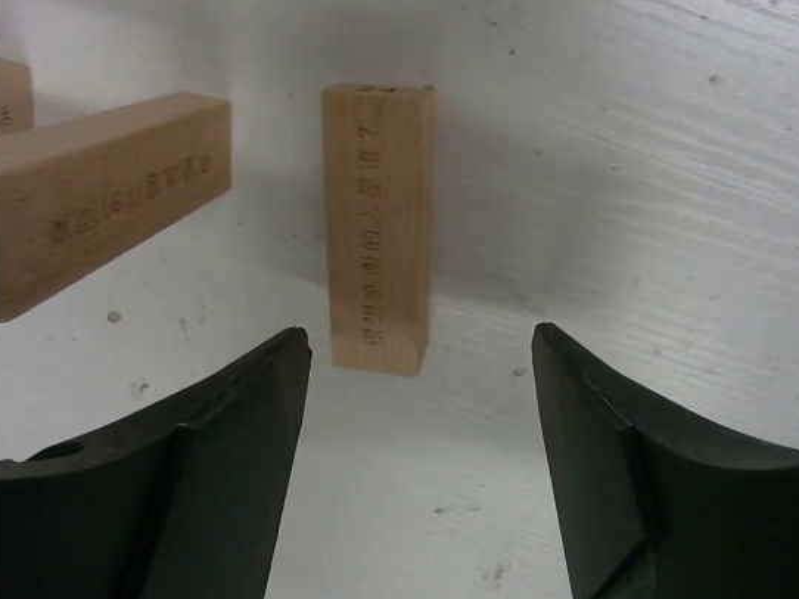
what is distance between the cross plank at column 92, row 192 and the single upright plank at column 381, row 230

About 0.061 meters apart.

narrower than 0.05 meters, the single upright plank at column 381, row 230? Reply YES or NO.

YES

How long do you think the single upright plank at column 381, row 230 is?

I'd say 0.075 meters.

Which one's nearer, the cross plank at column 92, row 192 or the single upright plank at column 381, row 230?

Looks like the cross plank.

